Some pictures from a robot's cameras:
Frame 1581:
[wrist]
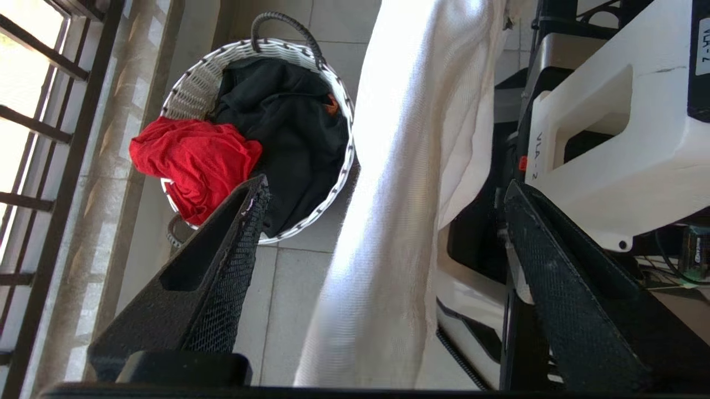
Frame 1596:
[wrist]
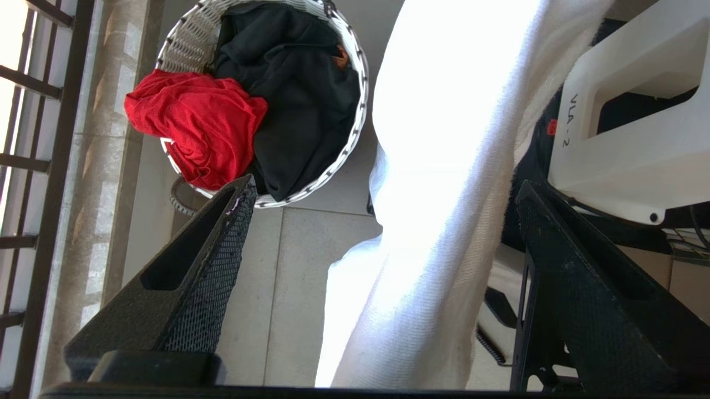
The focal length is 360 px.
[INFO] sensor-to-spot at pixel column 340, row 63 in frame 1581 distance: 102.1 centimetres.
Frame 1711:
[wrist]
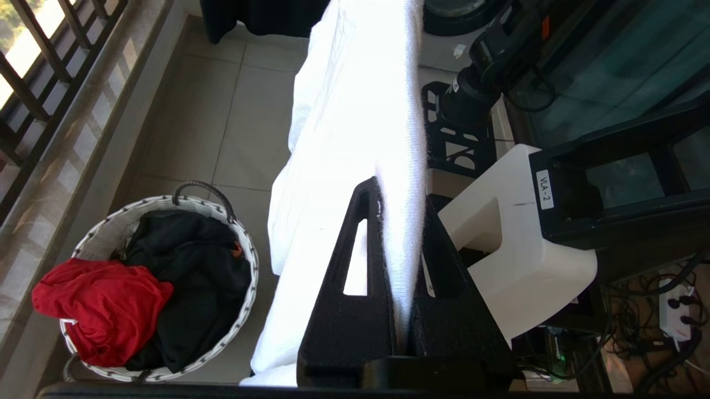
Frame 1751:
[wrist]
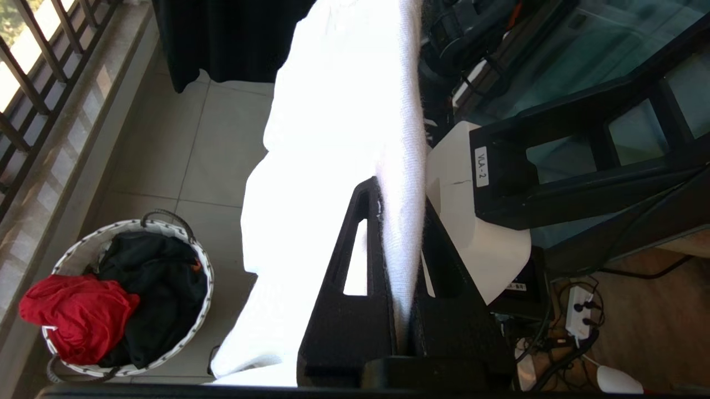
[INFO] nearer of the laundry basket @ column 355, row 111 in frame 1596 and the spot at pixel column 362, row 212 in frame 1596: The laundry basket @ column 355, row 111 in frame 1596.
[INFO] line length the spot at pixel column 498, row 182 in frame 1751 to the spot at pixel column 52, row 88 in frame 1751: 129.4 centimetres.
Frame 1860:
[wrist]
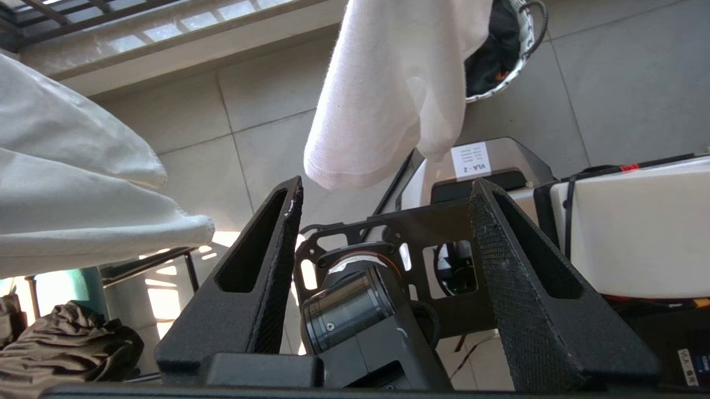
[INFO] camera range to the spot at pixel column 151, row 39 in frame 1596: 72.1 centimetres.
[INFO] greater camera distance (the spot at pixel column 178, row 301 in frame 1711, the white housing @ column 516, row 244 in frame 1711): The spot at pixel column 178, row 301 in frame 1711.
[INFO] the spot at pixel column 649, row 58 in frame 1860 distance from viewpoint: 124.2 centimetres.
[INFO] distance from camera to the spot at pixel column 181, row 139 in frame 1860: 131.0 centimetres.
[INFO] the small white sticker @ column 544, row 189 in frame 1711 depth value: 31.6 centimetres.
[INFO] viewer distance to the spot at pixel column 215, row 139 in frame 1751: 149.3 centimetres.
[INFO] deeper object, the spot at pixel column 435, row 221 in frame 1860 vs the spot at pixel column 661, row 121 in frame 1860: The spot at pixel column 661, row 121 in frame 1860.
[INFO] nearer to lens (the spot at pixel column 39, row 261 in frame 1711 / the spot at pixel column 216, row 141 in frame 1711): The spot at pixel column 39, row 261 in frame 1711.
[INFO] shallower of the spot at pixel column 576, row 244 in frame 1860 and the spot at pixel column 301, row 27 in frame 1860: The spot at pixel column 576, row 244 in frame 1860.
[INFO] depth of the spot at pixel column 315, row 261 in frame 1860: 41.6 centimetres.
